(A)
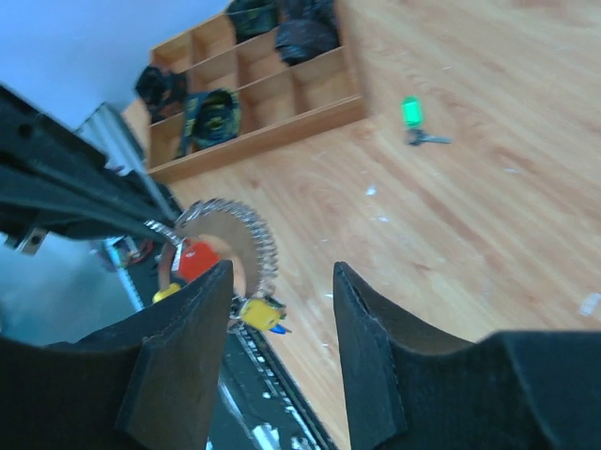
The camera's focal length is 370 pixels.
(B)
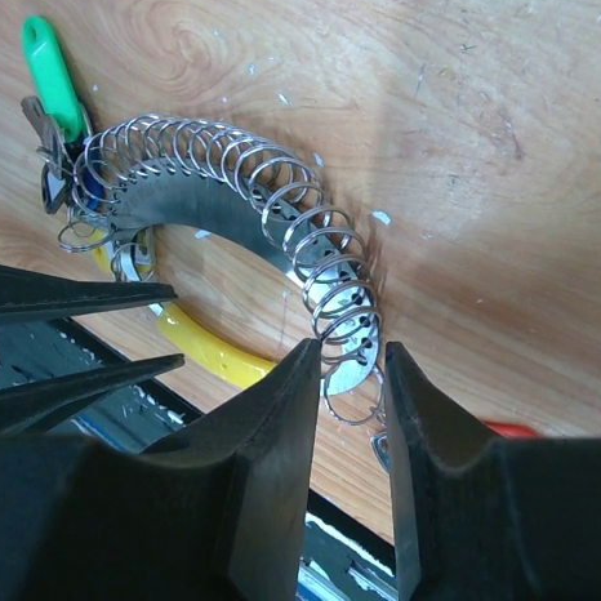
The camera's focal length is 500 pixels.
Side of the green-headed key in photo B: left.
